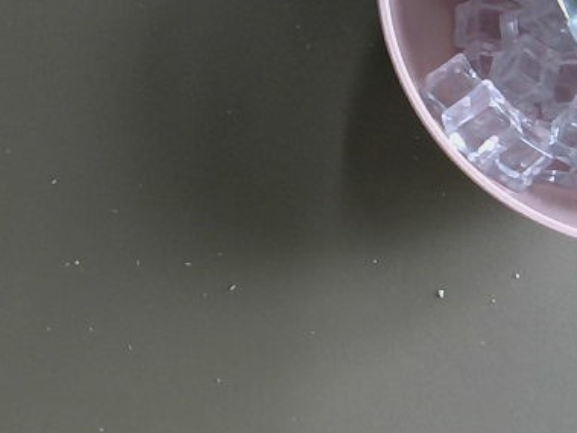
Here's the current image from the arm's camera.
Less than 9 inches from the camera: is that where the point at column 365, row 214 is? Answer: no
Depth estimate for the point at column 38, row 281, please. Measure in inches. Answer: 13.7
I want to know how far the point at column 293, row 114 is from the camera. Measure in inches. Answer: 13.3
